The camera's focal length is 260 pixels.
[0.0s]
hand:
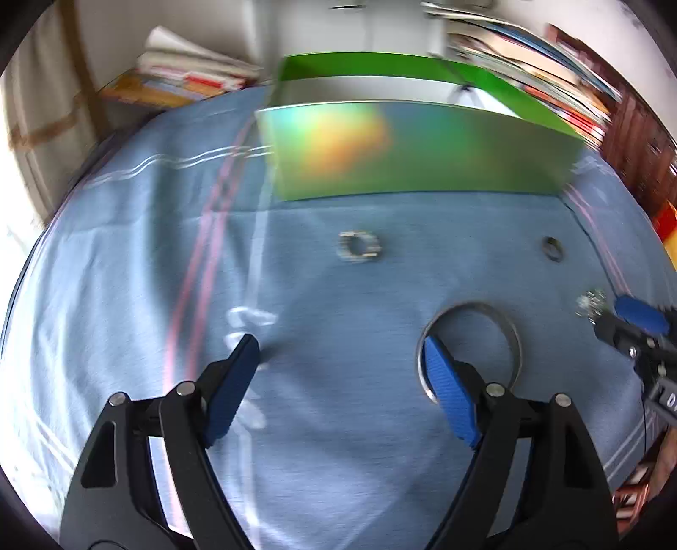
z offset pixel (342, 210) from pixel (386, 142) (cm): 3.0
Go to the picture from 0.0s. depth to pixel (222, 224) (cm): 17.0
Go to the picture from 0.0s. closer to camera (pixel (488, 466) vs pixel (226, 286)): pixel (488, 466)
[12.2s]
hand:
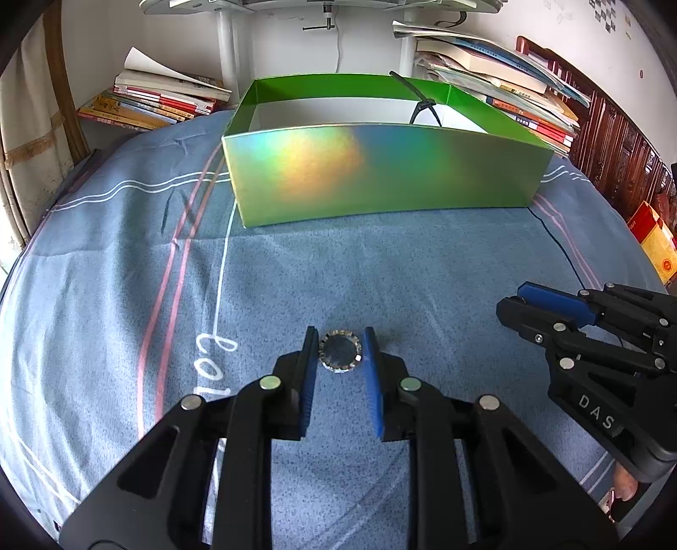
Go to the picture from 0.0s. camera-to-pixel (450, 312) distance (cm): 13.1
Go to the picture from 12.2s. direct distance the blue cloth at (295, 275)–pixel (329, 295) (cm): 2.4
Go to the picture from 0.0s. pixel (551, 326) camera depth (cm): 12.0
